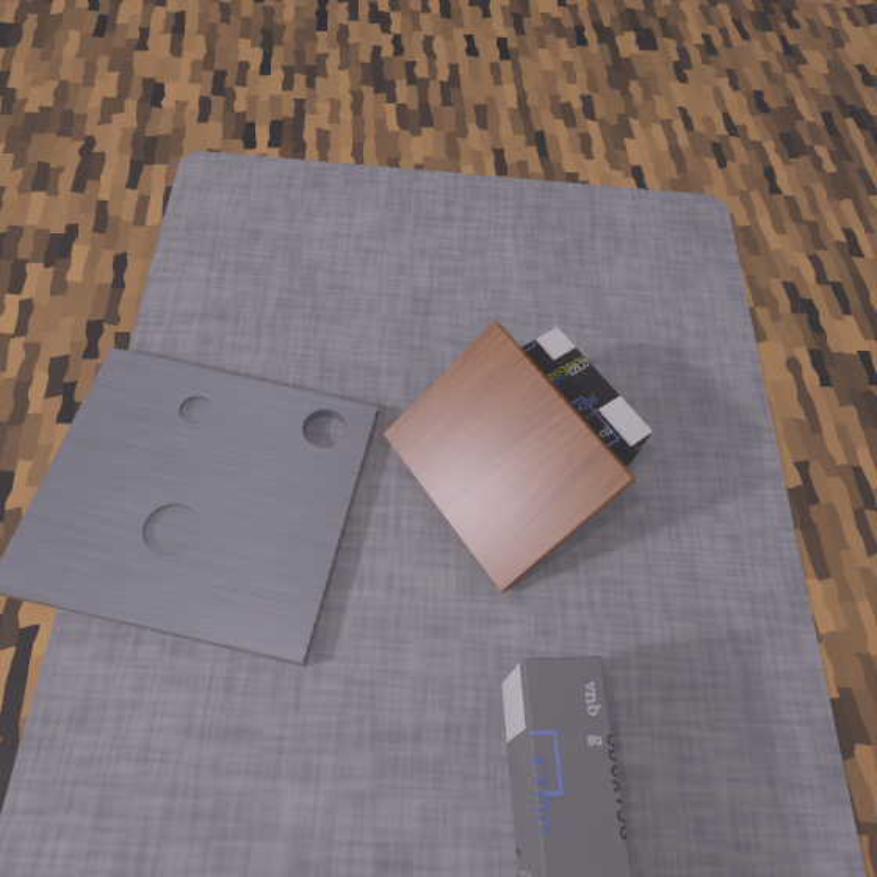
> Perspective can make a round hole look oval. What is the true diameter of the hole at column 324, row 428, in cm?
roughly 3 centimetres
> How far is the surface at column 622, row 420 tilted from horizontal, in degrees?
roughly 0 deg
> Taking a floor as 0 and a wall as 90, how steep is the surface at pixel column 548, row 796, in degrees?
roughly 0 deg
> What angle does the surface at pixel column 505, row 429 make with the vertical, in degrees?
roughly 51 deg
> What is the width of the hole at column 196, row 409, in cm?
roughly 2 centimetres
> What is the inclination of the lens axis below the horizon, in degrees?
roughly 61 deg
